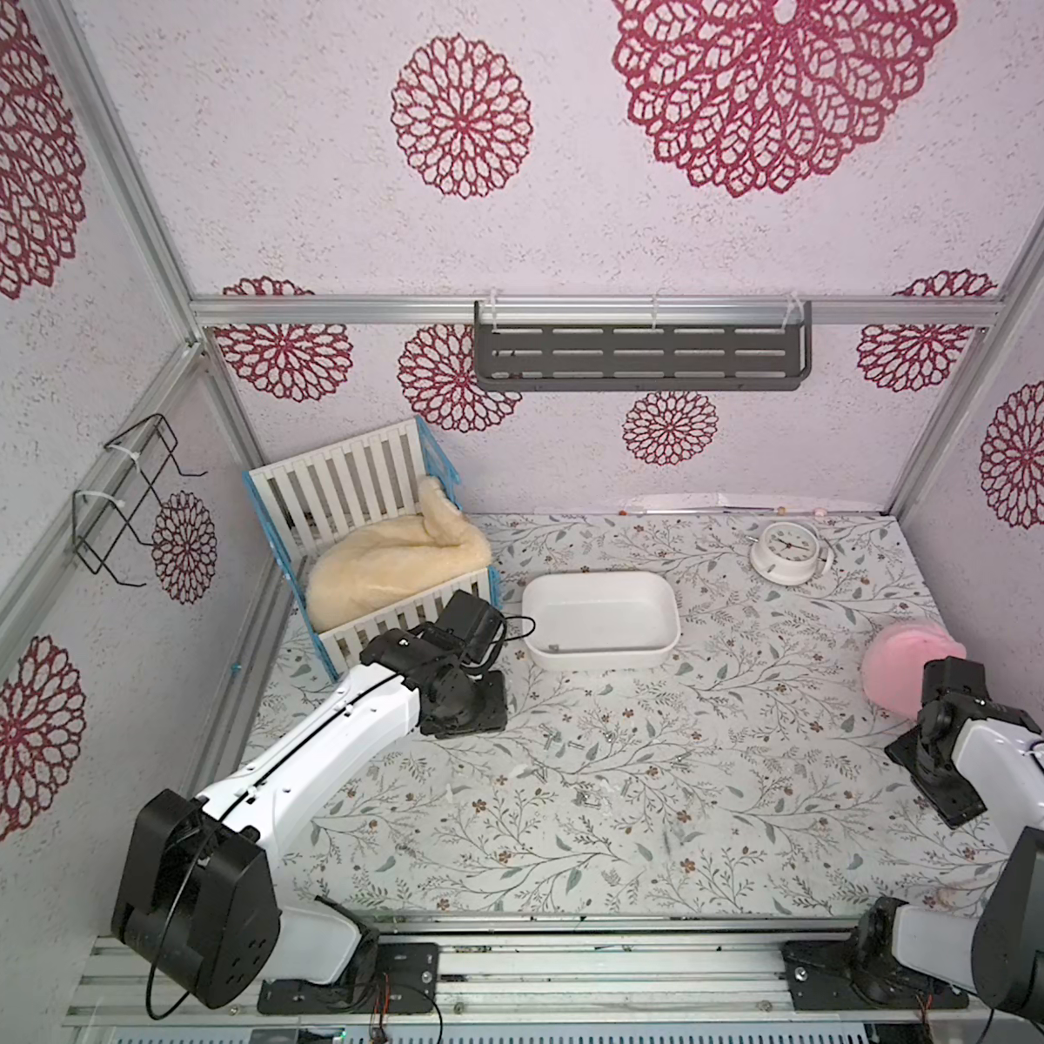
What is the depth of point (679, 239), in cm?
89.9
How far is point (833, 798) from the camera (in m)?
0.897
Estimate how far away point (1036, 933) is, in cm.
42.3
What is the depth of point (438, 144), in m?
0.806
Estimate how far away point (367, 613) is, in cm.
98.5
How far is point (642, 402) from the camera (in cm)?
111.3
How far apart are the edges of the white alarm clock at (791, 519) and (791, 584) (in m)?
0.124
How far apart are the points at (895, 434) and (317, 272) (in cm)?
98.9
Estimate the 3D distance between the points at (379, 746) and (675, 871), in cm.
47.6
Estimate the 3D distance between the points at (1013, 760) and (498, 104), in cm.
88.3
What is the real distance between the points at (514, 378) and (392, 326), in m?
0.205
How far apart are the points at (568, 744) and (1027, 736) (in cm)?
55.3
